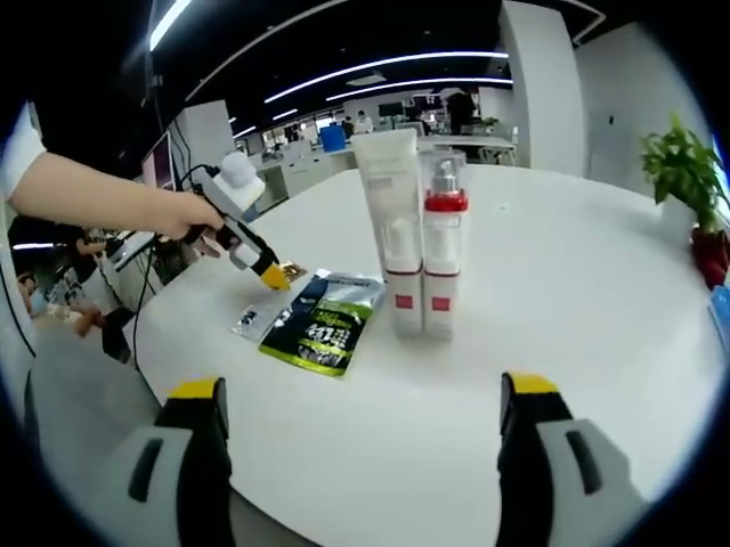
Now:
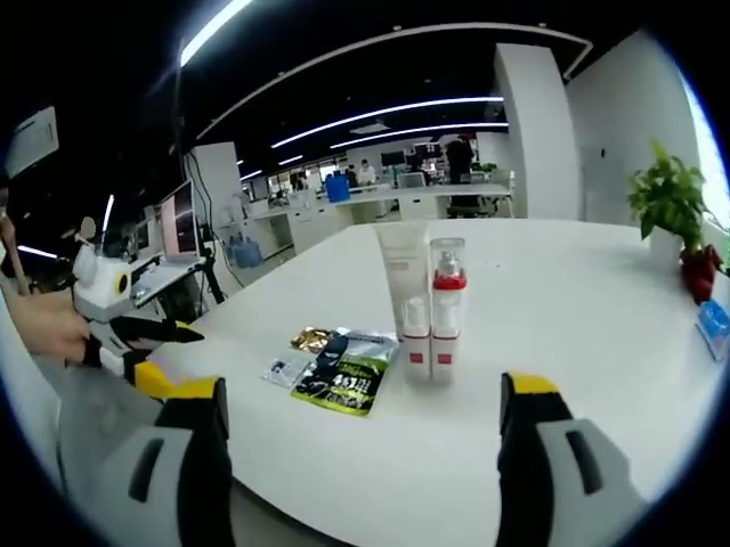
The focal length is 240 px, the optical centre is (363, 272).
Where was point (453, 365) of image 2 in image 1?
[451, 312]
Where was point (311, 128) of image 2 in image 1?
[305, 80]
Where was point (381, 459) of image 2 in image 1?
[357, 435]
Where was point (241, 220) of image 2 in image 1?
hidden
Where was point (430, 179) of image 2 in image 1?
[429, 130]
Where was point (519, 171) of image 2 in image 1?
[523, 128]
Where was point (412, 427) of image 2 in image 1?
[398, 394]
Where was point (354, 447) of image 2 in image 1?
[324, 416]
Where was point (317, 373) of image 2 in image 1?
[289, 322]
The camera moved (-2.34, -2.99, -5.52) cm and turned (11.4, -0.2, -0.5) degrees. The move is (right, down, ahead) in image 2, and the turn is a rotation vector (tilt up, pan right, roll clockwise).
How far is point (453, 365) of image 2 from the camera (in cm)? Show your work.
Same point in image 1: (451, 312)
Lens distortion: too large to triangulate
Depth by eye ≈ 23.7 cm
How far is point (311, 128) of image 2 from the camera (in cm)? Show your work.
Same point in image 1: (305, 80)
Lens distortion: too large to triangulate
Depth by eye ≈ 437.3 cm
